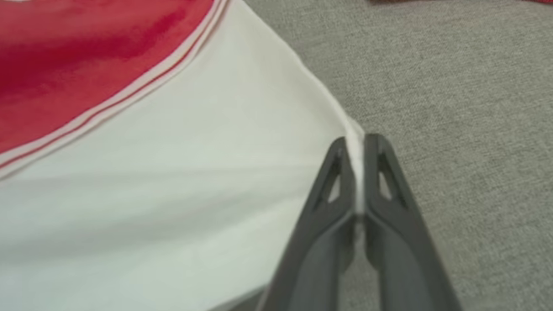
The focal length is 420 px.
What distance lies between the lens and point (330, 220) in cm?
7.8

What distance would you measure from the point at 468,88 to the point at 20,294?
167 millimetres

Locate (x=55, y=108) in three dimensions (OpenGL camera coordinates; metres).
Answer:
(-0.083, 0.019, -0.170)

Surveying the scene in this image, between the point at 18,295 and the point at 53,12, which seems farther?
the point at 53,12

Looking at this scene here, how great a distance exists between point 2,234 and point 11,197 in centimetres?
1.3

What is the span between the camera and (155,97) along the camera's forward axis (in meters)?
0.168

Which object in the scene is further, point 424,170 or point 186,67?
point 186,67

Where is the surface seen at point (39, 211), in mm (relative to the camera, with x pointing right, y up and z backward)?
(-73, -17, -145)

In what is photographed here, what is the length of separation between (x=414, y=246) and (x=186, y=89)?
0.121 meters

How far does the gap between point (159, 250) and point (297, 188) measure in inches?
1.83

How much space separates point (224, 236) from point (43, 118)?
0.282 ft

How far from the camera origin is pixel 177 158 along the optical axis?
0.152 metres

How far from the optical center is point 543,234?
0.412 feet

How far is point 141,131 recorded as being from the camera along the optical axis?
160 millimetres

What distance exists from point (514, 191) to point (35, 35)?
0.608ft

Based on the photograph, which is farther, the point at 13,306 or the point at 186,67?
the point at 186,67

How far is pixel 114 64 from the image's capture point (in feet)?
0.584

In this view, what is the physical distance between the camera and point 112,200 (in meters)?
0.145

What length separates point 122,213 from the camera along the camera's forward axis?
0.466 feet

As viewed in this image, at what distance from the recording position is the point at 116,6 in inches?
7.23

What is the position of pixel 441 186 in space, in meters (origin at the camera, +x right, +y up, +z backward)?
(0.058, -0.011, -0.140)
